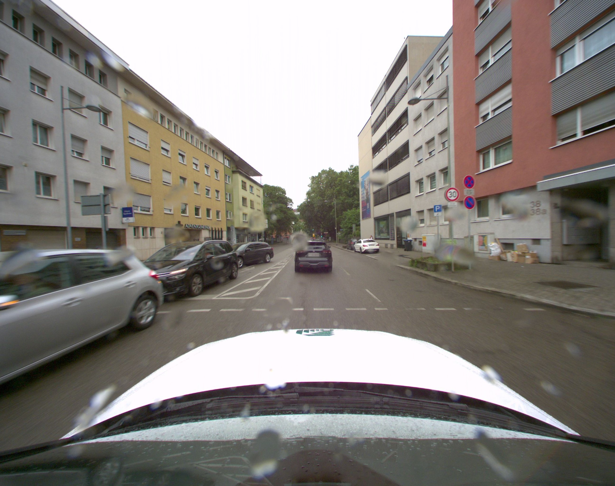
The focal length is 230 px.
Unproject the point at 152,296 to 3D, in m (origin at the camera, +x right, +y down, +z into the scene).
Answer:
(-2.99, 1.03, 4.33)

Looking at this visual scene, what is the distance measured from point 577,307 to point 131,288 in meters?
9.60

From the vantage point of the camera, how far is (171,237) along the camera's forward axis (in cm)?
2473

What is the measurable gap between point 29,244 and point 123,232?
567cm

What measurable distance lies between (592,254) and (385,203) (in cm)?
1903

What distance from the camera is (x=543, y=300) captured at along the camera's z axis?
595 cm

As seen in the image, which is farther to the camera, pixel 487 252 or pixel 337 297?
pixel 487 252

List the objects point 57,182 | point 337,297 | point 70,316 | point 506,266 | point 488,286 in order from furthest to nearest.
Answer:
point 57,182 → point 506,266 → point 488,286 → point 337,297 → point 70,316

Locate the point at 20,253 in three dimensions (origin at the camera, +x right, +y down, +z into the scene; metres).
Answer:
(-15.99, 0.65, 12.65)

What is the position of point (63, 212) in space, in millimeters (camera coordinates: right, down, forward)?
(-15597, -1805, 14476)

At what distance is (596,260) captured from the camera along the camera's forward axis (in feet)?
32.4

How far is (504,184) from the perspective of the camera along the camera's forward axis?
11.9 metres

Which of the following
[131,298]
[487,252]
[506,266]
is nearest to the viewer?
[131,298]

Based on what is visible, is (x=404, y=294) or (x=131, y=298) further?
(x=404, y=294)

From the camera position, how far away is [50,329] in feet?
8.81

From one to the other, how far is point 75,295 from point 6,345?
0.92 metres

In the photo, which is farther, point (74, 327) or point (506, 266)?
point (506, 266)

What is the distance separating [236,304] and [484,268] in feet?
35.4

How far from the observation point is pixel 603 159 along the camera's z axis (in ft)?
26.7

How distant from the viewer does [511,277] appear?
27.8ft

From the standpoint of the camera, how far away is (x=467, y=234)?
49.1 ft

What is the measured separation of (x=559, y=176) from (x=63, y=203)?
86.4 feet

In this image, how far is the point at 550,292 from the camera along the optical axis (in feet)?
21.0
